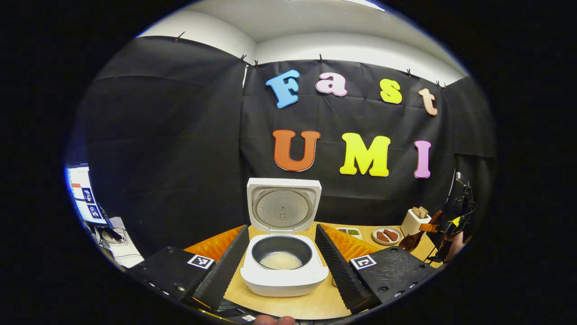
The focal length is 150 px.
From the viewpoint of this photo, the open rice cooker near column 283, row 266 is 15 in away.
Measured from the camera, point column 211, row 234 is 31 in away.
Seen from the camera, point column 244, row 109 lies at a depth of 39 in.
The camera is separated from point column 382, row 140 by 31 in.
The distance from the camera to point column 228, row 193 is 37 in.
